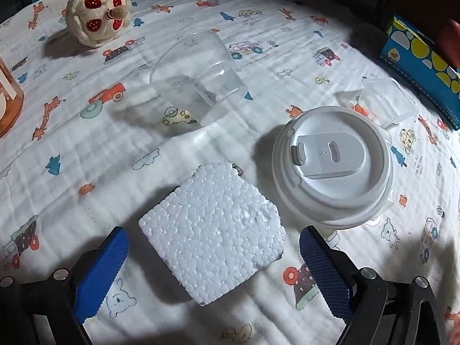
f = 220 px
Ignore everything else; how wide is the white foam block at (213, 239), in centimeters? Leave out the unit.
6.2
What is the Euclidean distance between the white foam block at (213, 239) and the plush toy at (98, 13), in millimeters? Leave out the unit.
247
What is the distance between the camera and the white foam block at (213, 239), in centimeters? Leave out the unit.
10.5
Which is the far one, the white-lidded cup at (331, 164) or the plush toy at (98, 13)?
plush toy
